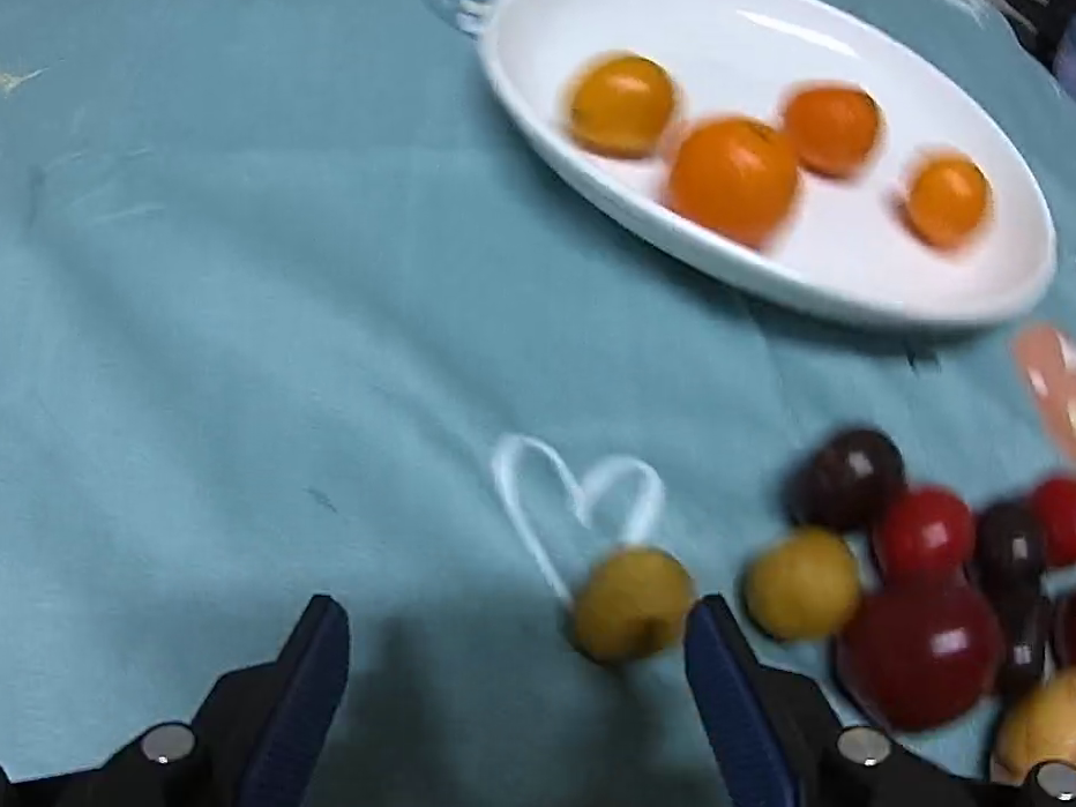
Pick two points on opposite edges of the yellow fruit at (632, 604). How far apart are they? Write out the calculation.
Real span ≈ 2.7 cm
Endpoints: (611, 663), (654, 548)
Span in pixels = √((654 − 611)² + (663 − 548)²) = 123 px
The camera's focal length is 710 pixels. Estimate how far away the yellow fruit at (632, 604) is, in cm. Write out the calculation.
Depth = focal length × real span / span in pixels = 710 × 2.7 / 123 = 15.6 cm
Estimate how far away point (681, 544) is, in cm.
17.0
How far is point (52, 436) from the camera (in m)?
0.162
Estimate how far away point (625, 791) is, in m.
0.137
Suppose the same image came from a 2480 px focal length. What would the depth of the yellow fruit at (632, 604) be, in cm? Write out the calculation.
Depth = focal length × real span / span in pixels = 2480 × 2.7 / 123 = 54.4 cm
